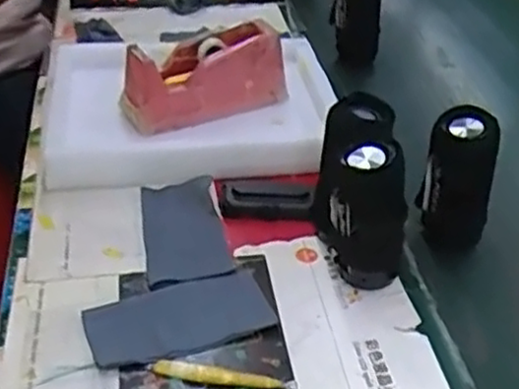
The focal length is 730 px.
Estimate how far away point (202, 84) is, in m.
0.88
